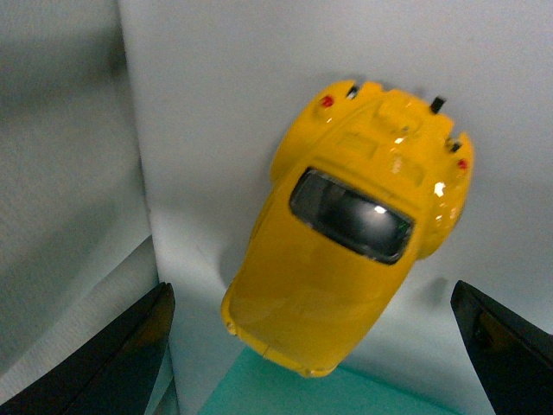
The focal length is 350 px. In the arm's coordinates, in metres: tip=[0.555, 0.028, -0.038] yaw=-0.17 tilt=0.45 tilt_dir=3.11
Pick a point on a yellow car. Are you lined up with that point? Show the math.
Yellow car: pixel (346, 243)
Going straight down, the gripper lands at: (306, 285)
Offset right in the image ≈ 0.011 m
Offset up in the image ≈ 0.028 m
Image right, in the arm's axes = (cos(yaw), sin(yaw)) = (cos(-0.17), sin(-0.17)) = (0.986, -0.169)
Image up, in the arm's axes = (-sin(yaw), cos(yaw)) = (0.169, 0.986)
Move = offset right × image right + offset up × image up = 0.011 × (0.986, -0.169) + 0.028 × (0.169, 0.986) = (0.016, 0.026) m
Target = tip + move = (0.555, 0.028) + (0.016, 0.026) = (0.571, 0.054) m
Length of the move = √(0.016² + 0.026²) = 0.031 m
Lined up (within 0.02 m)? 0.031 ≥ 0.02, so no
